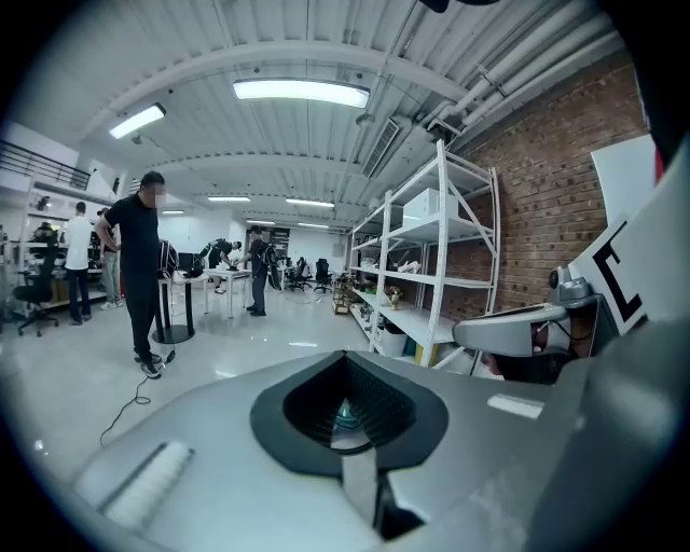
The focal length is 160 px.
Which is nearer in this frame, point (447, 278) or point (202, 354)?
point (447, 278)

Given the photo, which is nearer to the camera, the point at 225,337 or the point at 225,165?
the point at 225,337

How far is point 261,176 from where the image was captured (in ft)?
10.11

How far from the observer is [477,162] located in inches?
45.58

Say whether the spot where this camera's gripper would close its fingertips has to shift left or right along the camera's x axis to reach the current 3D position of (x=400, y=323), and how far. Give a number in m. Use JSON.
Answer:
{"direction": "right", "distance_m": 0.470}

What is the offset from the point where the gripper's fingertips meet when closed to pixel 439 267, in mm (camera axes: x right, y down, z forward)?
(563, -85, 782)

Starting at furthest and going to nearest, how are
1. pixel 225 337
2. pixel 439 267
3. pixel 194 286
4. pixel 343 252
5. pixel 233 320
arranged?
pixel 343 252 > pixel 194 286 > pixel 233 320 > pixel 225 337 > pixel 439 267

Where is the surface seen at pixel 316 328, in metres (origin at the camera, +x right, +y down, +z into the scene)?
(-0.424, 0.864, 2.456)

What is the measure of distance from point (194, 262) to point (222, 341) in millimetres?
4262

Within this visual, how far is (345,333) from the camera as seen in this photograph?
7.743 ft

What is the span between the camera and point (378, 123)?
5.318ft

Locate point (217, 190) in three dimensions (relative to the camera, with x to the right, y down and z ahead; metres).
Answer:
(-3.412, -2.246, 3.478)

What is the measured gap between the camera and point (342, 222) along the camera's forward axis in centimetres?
538.4

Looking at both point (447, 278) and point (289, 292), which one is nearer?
point (447, 278)

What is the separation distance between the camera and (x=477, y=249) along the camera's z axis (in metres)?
1.25

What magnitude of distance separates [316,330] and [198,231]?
5.00 m

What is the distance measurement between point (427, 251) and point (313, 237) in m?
4.15

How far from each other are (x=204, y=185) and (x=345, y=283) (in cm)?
435.7

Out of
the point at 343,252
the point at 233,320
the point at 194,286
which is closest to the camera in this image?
the point at 233,320

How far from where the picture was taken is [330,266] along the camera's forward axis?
222.32 inches

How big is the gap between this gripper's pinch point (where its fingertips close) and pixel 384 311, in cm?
163.9

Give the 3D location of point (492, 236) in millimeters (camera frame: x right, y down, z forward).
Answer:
(1159, -286, 998)

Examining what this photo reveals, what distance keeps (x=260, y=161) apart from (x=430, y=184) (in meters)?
2.76

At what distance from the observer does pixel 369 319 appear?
245.8 centimetres

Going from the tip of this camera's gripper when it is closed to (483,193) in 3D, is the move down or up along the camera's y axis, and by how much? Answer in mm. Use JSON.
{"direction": "up", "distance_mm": 774}

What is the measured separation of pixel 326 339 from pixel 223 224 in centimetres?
492.6

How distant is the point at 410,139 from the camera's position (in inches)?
58.05
